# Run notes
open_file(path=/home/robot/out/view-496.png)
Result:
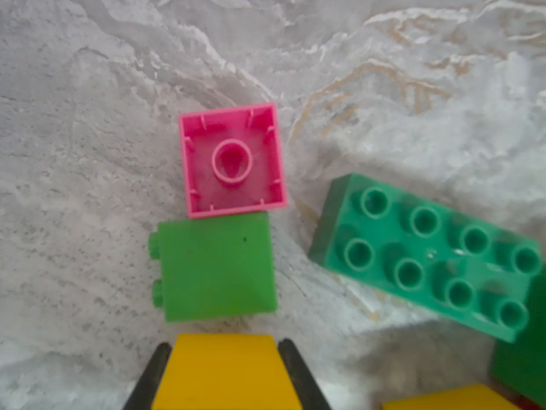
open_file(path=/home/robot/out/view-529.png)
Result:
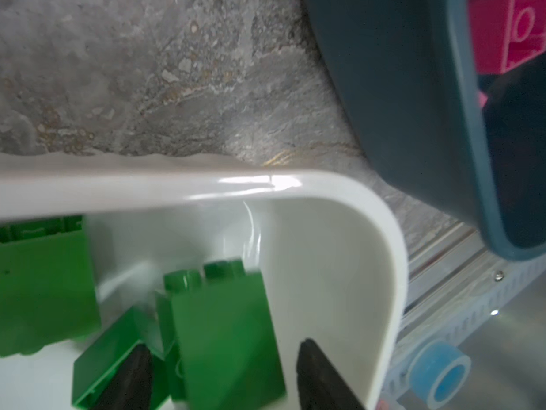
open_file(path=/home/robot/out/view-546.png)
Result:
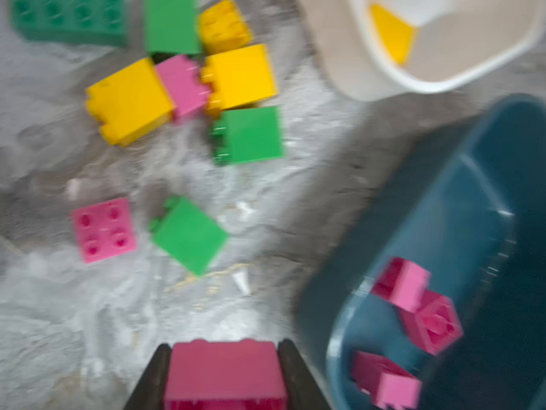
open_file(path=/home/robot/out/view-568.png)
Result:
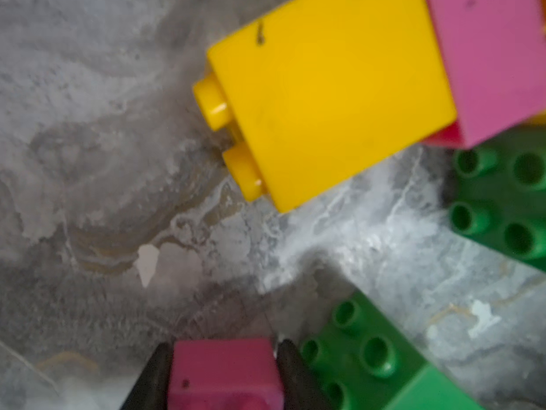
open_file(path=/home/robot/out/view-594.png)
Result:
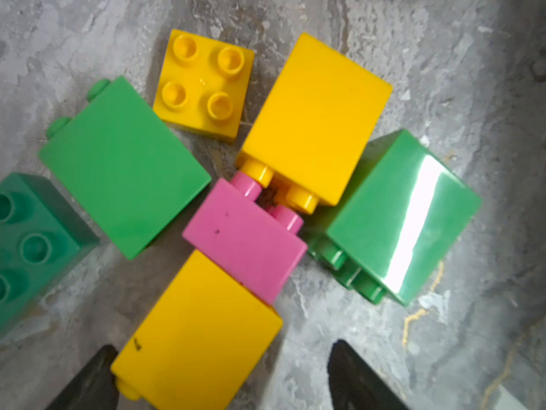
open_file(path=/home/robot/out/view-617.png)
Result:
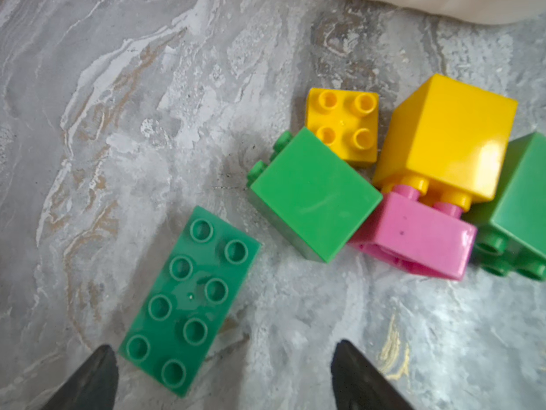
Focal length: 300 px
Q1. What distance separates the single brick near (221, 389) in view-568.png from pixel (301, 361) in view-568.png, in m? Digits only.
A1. 0.02

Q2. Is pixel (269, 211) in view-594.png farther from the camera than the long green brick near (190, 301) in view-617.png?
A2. no

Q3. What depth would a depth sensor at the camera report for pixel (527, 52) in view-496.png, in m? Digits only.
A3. 0.14

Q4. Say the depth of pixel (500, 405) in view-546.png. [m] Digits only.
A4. 0.25

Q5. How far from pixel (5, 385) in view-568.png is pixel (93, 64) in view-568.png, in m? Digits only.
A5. 0.10

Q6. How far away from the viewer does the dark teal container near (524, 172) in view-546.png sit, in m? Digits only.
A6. 0.28

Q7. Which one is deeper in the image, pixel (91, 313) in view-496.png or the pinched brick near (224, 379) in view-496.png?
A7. pixel (91, 313) in view-496.png

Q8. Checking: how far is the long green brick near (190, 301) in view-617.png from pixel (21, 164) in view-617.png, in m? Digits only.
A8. 0.11

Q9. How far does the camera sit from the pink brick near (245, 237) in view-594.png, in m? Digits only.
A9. 0.08

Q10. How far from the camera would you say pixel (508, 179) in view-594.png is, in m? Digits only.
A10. 0.14

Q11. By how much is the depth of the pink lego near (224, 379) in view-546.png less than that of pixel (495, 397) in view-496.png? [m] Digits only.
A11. 0.04

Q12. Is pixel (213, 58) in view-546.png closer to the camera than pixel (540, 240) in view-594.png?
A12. no

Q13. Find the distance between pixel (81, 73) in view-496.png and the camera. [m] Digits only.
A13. 0.11

